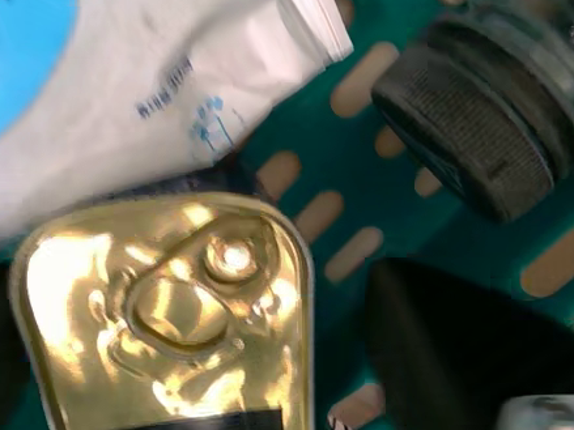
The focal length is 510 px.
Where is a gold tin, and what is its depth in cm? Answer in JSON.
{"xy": [162, 307], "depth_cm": 10.0}
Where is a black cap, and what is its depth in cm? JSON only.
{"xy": [467, 106], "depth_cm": 8.8}
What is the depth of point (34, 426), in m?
0.15
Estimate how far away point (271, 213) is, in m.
0.10
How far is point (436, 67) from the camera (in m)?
0.09
